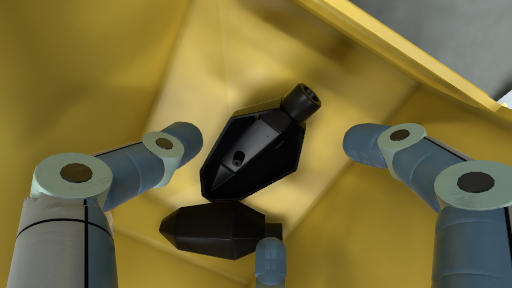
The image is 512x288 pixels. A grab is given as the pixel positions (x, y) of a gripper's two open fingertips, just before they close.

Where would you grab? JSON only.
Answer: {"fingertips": [[206, 119], [301, 169]]}

